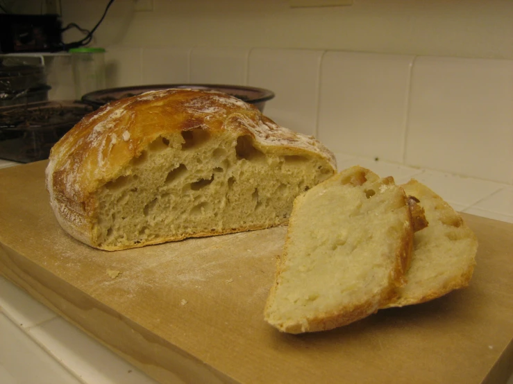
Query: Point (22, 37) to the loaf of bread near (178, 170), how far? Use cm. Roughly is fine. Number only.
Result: 58
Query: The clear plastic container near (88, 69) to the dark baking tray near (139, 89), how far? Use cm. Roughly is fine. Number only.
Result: 28
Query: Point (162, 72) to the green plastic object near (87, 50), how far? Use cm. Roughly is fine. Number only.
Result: 11
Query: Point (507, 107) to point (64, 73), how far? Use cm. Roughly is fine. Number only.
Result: 63
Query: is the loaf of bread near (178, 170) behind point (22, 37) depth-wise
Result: No
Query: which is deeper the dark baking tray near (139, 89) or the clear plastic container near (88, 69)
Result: clear plastic container
